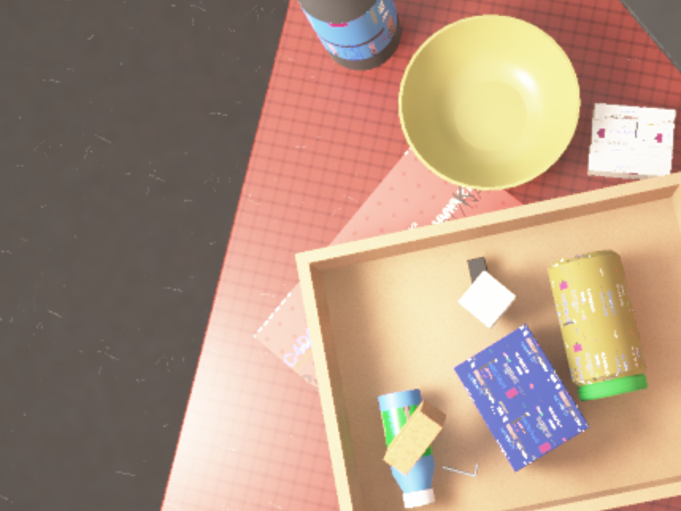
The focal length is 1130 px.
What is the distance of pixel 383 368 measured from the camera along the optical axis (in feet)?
3.882

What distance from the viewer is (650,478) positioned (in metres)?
1.123

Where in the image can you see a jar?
(597,324)

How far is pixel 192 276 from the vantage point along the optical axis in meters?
2.007

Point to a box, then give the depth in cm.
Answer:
(630, 142), 114.5 cm

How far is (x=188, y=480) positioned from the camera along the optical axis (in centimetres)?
120.6
